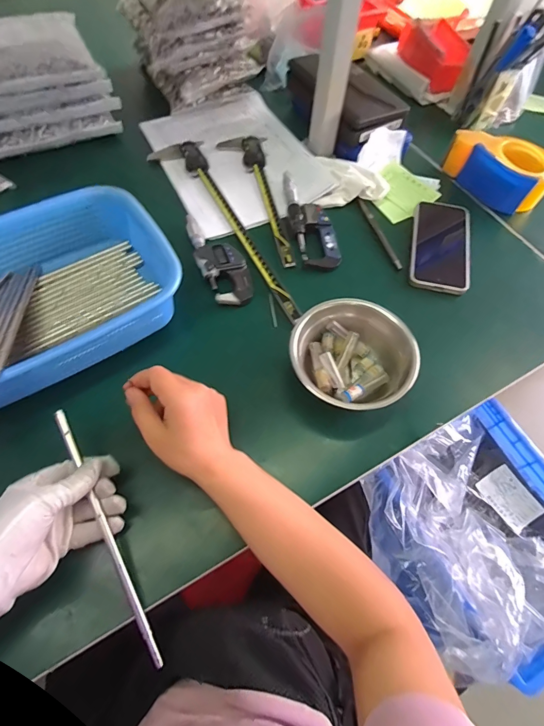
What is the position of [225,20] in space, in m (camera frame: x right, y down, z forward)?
(-0.069, -0.511, 0.567)

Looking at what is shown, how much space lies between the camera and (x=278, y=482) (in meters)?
0.34

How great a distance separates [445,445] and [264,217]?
20.28 inches

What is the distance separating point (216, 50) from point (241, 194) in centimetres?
25.0

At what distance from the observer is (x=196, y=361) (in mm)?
446

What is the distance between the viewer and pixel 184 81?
0.61 metres

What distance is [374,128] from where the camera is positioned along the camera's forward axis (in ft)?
1.82

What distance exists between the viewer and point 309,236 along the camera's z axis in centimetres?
51.7

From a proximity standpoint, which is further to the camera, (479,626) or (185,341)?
(479,626)

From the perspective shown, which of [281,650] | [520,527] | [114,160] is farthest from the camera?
[520,527]

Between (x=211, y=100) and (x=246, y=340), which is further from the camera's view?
(x=211, y=100)

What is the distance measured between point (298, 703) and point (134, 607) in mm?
190

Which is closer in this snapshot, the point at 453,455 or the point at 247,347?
the point at 247,347

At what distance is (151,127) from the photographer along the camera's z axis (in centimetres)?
62.9

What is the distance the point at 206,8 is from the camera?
21.62 inches

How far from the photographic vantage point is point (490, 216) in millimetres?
563

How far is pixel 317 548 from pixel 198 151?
1.908 feet

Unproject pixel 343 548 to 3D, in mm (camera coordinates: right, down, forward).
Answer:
(59, 152, 311)

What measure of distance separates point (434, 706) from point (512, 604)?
0.40 metres

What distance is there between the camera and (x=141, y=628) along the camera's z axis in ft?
1.00

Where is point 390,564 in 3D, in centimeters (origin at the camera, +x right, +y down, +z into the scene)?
(18.5, 31.3, 59.0)

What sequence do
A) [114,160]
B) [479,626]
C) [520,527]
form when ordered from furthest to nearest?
[520,527] → [114,160] → [479,626]

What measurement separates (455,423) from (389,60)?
0.70 meters
